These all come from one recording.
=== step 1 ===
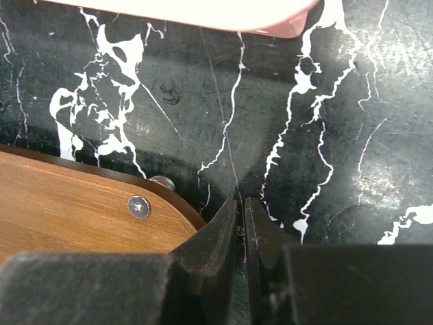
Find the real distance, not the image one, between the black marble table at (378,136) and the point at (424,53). A string stretched from the black marble table at (378,136) to the point at (424,53) would measure 3.7 centimeters.
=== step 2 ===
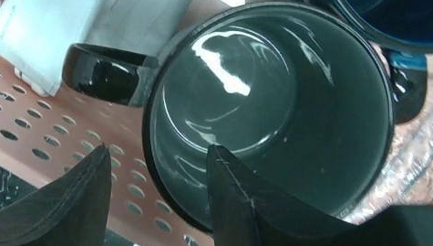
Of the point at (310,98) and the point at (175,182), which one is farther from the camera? Of the pair the point at (175,182) and the point at (310,98), the one farther out is the point at (310,98).
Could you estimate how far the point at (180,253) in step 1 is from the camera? The point at (180,253) in step 1 has a depth from the camera of 8.1 centimeters.
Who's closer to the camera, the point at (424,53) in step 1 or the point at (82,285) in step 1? The nearer to the camera, of the point at (424,53) in step 1 and the point at (82,285) in step 1, is the point at (82,285) in step 1.
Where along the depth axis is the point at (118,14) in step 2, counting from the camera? Along the camera's viewing axis, the point at (118,14) in step 2 is 19.3 centimeters out.
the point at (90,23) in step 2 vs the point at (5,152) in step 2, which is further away Of the point at (90,23) in step 2 and the point at (5,152) in step 2, the one farther from the camera is the point at (90,23) in step 2.
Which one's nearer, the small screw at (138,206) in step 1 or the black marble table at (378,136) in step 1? Between the small screw at (138,206) in step 1 and the black marble table at (378,136) in step 1, the one that comes first in depth is the black marble table.
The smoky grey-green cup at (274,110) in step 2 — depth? The distance between the lens and the smoky grey-green cup at (274,110) in step 2 is 17.4 centimeters.
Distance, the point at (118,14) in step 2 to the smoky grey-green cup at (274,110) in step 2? As the crow flies, the point at (118,14) in step 2 to the smoky grey-green cup at (274,110) in step 2 is 9.0 centimeters.
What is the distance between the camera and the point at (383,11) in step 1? Seen from the camera, the point at (383,11) in step 1 lies at a depth of 11.2 centimeters.
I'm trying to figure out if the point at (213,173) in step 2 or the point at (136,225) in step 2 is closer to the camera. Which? In the comparison between the point at (213,173) in step 2 and the point at (136,225) in step 2, the closer to the camera is the point at (213,173) in step 2.
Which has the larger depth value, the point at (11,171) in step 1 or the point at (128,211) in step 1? Of the point at (11,171) in step 1 and the point at (128,211) in step 1, the one sitting further away is the point at (11,171) in step 1.
